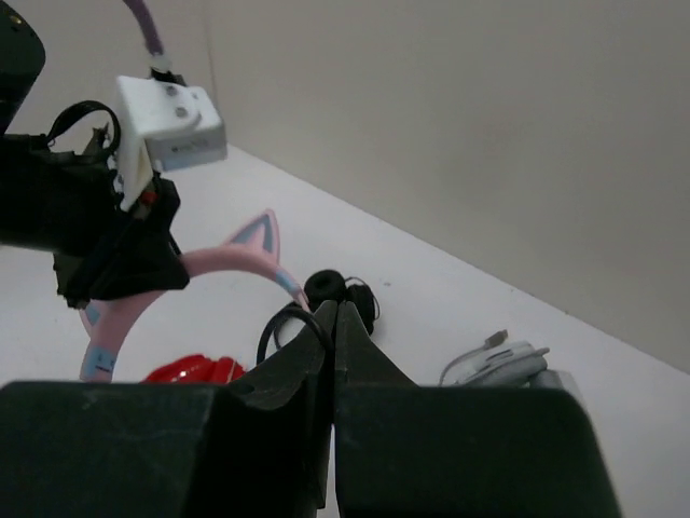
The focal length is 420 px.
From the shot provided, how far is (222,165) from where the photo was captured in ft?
3.152

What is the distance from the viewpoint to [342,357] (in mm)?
92

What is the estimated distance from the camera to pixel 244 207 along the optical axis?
864 mm

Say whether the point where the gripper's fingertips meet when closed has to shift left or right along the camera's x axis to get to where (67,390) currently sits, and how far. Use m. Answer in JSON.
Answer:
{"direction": "left", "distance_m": 0.017}

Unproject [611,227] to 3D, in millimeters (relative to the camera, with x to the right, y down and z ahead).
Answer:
(374, -42, 609)

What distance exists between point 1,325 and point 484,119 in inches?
30.85

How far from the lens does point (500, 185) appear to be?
674 mm

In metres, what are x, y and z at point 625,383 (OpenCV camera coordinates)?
(0.422, 0.198, 0.650)

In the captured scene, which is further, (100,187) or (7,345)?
(7,345)

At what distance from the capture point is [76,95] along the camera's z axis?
70.6 cm

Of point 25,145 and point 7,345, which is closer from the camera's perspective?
point 25,145

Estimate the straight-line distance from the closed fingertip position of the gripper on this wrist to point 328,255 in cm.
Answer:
64.2

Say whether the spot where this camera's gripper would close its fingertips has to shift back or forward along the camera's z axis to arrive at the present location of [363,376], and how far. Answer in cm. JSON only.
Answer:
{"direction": "back", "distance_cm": 6.7}

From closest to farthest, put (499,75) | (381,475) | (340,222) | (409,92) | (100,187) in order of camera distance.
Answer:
(381,475) < (100,187) < (499,75) < (409,92) < (340,222)

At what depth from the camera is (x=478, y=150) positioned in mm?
664

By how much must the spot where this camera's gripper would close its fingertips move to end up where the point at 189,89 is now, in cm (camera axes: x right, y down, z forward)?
(-8.5, -11.1, 8.2)

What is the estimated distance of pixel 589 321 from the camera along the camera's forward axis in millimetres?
722

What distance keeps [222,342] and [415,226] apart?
0.417 meters

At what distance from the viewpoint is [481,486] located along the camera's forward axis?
29mm

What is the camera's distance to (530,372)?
553mm

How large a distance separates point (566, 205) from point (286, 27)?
1.831 feet

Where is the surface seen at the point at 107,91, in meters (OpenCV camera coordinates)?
(-0.440, -0.293, 0.746)

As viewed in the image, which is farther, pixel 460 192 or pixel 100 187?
pixel 460 192

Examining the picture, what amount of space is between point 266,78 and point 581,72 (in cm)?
56.8

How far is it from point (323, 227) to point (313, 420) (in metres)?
0.808

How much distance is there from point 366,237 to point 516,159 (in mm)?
317

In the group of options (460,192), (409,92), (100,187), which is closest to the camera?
(100,187)
